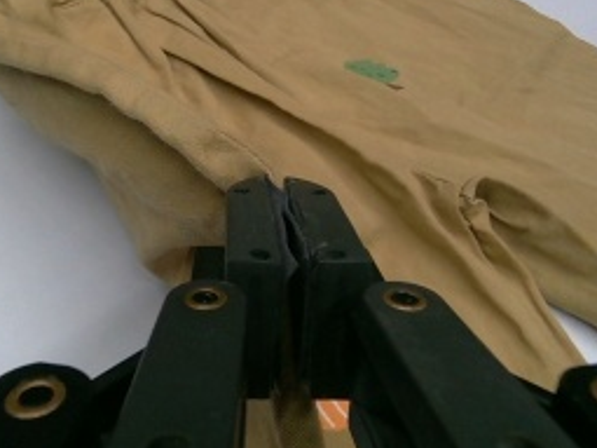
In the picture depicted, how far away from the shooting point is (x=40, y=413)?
0.056 meters

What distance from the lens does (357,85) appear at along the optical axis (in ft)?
0.781

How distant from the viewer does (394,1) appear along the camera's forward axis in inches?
11.58

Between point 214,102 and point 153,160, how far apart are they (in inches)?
2.69

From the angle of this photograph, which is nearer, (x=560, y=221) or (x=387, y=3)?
(x=560, y=221)

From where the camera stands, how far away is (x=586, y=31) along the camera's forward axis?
307mm

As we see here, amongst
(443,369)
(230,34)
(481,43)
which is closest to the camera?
(443,369)

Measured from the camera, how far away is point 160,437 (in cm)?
5.1

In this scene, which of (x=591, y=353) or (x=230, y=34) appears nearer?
(x=591, y=353)

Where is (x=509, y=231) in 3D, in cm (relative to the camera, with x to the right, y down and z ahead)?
(7.6, 0.2, 19.5)

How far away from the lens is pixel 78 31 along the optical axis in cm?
24.0

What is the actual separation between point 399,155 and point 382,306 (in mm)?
142

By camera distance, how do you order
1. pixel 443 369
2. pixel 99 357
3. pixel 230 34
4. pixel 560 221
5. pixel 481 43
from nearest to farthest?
pixel 443 369
pixel 99 357
pixel 560 221
pixel 230 34
pixel 481 43

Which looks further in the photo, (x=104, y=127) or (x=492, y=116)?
(x=492, y=116)

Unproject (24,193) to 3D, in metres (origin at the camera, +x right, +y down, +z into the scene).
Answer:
(-0.108, -0.012, 0.189)

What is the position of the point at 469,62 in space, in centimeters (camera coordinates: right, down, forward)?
(8.8, -8.4, 27.3)

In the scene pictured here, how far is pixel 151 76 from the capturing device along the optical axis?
0.227 metres

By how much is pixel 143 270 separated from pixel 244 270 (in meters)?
0.108

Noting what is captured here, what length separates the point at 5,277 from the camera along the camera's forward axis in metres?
0.169

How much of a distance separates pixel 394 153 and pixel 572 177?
0.081 m

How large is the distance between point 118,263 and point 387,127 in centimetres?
12.8

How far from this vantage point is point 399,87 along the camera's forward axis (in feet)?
0.830

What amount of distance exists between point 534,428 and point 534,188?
7.18 inches
